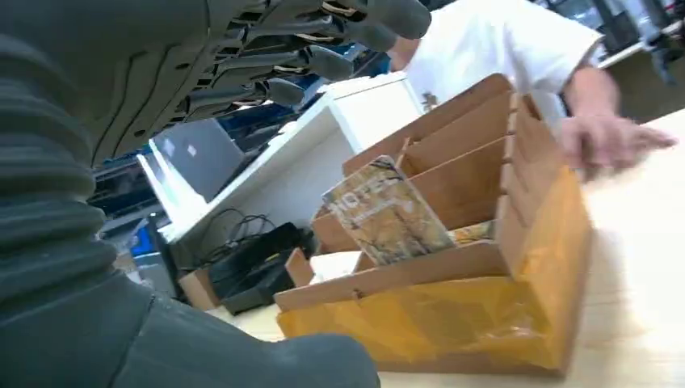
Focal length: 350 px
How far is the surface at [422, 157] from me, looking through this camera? 28.9 cm.
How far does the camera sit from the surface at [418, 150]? 28.8 cm.
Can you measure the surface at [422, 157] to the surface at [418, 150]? 0.6 cm.
